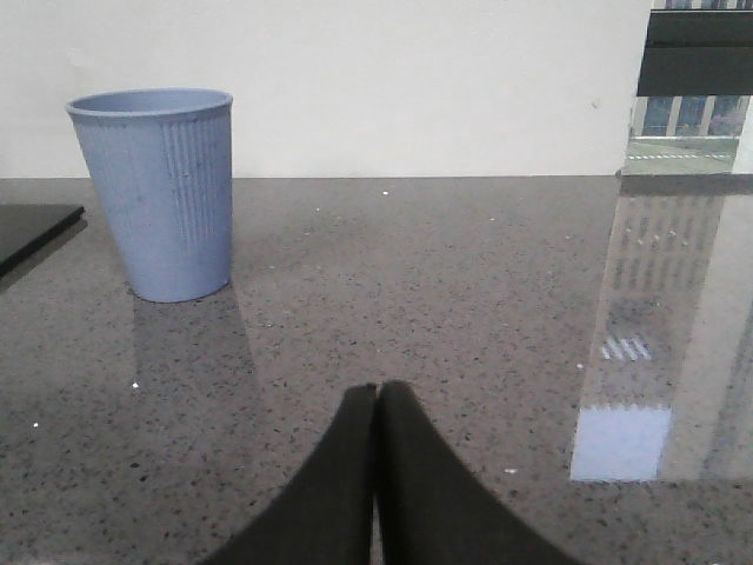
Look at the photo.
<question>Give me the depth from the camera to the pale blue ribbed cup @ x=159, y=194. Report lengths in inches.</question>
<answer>Depth: 11.6 in.</answer>
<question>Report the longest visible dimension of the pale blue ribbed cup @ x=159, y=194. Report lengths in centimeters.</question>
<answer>Probably 12.4 cm.</answer>
